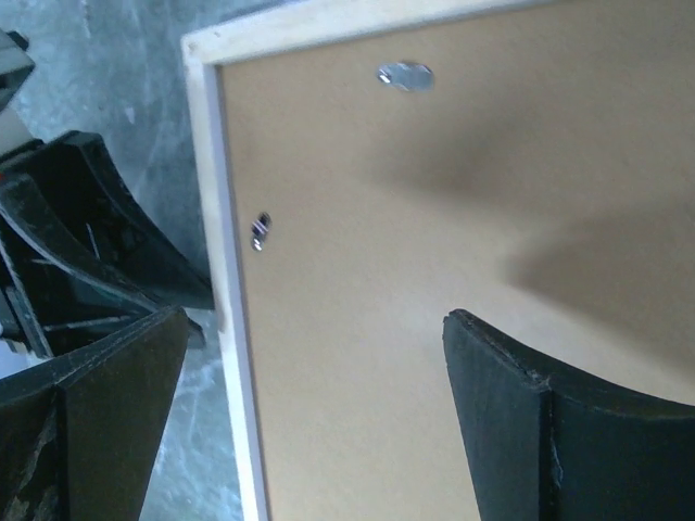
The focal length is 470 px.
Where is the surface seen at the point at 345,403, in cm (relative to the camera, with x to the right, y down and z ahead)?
(-0.1, 7.3, 24.2)

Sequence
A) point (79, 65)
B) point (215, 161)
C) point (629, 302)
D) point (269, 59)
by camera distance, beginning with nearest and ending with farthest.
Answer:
1. point (629, 302)
2. point (269, 59)
3. point (215, 161)
4. point (79, 65)

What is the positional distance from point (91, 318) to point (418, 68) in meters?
0.205

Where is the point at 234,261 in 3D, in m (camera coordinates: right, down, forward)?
(-0.062, 0.000, 0.254)

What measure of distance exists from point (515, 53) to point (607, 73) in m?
0.029

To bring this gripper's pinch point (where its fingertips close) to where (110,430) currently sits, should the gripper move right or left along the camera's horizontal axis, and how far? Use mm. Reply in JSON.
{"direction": "left", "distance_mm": 40}

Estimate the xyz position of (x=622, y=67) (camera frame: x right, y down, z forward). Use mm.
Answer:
(81, -57, 140)

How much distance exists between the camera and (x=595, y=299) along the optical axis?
16.0cm

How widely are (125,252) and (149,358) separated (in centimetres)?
16.9

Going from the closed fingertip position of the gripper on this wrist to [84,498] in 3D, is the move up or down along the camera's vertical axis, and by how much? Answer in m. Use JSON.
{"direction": "down", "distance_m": 0.027}

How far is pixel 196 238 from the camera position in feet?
0.971

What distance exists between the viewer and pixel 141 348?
114 millimetres

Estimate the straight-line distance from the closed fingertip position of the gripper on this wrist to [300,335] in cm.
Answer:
10.3

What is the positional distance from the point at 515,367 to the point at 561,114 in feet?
0.317

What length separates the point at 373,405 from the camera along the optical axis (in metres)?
0.233

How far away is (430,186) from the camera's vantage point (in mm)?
187

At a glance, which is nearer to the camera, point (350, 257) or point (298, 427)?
point (350, 257)

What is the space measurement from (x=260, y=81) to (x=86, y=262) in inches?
4.79

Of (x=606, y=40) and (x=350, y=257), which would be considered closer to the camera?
(x=606, y=40)

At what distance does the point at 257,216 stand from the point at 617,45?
16.7 cm

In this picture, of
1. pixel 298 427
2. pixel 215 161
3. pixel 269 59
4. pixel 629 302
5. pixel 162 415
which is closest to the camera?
pixel 162 415

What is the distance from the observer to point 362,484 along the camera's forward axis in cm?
24.7

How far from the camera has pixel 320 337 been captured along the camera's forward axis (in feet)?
0.793

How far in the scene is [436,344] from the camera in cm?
20.2

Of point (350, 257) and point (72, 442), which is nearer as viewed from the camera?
point (72, 442)

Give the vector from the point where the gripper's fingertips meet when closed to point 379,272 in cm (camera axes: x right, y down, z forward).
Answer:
(2.4, -1.2, 6.3)

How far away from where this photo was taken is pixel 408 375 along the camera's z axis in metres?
0.217
